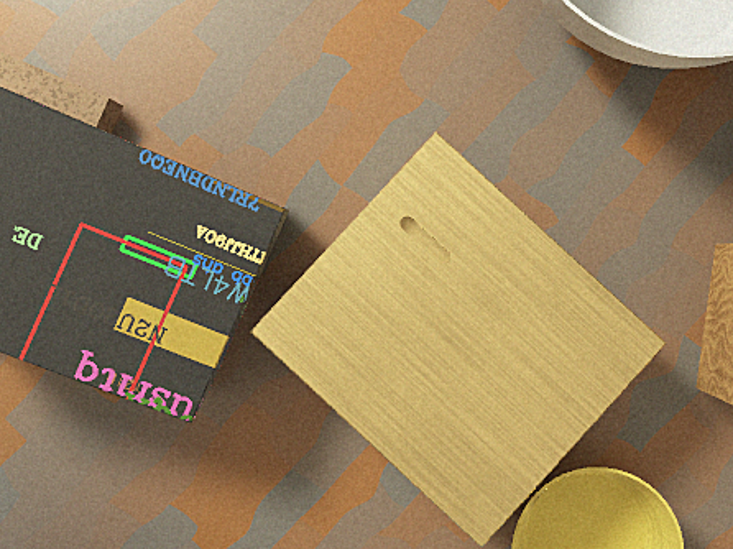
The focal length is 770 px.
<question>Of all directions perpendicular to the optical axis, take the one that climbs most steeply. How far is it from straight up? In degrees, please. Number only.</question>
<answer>85</answer>
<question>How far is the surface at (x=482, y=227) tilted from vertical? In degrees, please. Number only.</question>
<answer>90</answer>
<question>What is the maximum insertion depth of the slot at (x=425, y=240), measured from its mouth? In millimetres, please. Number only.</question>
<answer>3</answer>
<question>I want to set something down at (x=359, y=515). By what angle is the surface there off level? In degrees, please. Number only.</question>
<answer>0</answer>
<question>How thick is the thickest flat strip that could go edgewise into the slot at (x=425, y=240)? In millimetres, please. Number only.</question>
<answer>5</answer>
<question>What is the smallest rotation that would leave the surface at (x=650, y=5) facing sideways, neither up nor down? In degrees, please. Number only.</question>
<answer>90</answer>
